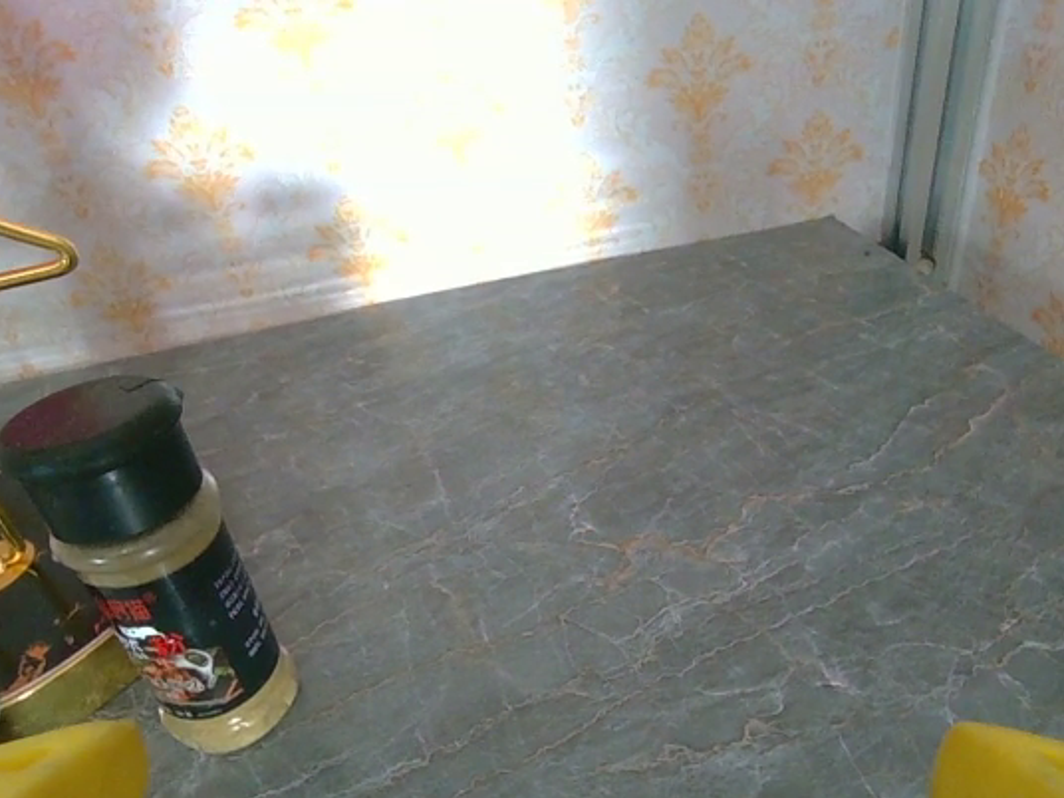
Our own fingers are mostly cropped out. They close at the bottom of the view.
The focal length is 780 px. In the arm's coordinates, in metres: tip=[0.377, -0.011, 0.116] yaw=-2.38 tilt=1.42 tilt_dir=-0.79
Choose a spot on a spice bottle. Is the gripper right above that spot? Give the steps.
Spice bottle: pixel (145, 566)
Going straight down, the gripper lands: below the picture
Error right in the picture ≈ -0.100 m
Error up in the picture ≈ 0.083 m
Picture right, in the arm's axes = (cos(yaw), sin(yaw)) = (cos(-2.38), sin(-2.38)) = (-0.724, -0.690)
Picture up, in the arm's axes = (-sin(yaw), cos(yaw)) = (0.690, -0.724)
Move = error right · picture right + error up · picture up = -0.100 · (-0.724, -0.690) + 0.083 · (0.690, -0.724) = (0.130, 0.009) m
Target = tip + move = (0.377, -0.011) + (0.130, 0.009) = (0.507, -0.002) m
Length of the move = √(0.130² + 0.009²) = 0.130 m
Lined up (within 0.02 m)? 0.130 ≥ 0.02, so no
